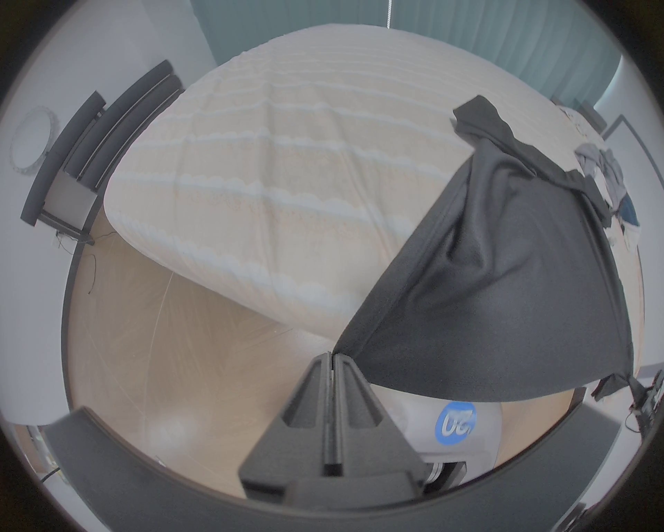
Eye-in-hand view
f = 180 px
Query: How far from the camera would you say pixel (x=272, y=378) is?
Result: Pixel (x=272, y=378) is at a depth of 0.497 m.
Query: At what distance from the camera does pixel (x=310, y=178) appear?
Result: Seen from the camera, pixel (x=310, y=178) lies at a depth of 0.159 m.
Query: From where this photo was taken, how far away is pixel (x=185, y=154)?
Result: Pixel (x=185, y=154) is at a depth of 0.179 m.
